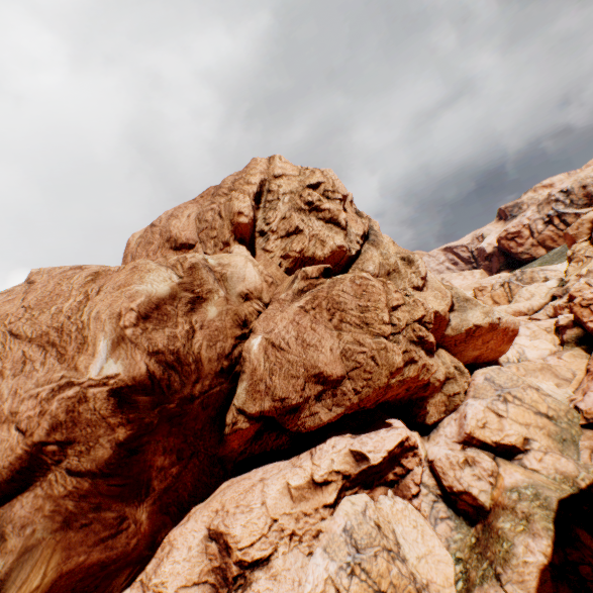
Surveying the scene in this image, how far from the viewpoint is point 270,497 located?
16.7 meters

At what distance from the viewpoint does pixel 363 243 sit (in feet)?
90.5

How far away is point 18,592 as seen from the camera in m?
11.7

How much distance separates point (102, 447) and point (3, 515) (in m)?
3.75

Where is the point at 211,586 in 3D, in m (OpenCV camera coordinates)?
(-3.92, 13.42, 15.01)

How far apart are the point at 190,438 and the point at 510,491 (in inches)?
714

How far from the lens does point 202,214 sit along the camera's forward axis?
26.6m

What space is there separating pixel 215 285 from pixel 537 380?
2602 cm

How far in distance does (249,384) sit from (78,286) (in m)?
9.71

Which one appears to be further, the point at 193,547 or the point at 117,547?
the point at 193,547

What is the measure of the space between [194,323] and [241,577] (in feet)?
39.3

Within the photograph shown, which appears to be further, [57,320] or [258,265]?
[258,265]

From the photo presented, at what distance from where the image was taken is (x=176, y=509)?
57.3 feet

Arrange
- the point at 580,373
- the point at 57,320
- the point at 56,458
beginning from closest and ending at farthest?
the point at 56,458, the point at 57,320, the point at 580,373

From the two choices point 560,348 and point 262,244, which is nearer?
point 262,244

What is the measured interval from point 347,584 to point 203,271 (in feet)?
56.9

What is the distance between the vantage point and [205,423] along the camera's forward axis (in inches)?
718

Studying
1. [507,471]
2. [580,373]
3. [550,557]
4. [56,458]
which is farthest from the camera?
[580,373]

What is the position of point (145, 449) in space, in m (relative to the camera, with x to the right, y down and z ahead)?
(-6.75, 6.85, 14.71)

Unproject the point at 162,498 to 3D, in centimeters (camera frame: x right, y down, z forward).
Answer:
(-657, 990, 1600)

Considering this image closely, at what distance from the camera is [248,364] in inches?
740

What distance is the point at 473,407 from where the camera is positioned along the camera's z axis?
22042mm

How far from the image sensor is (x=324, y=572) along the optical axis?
15.5 m
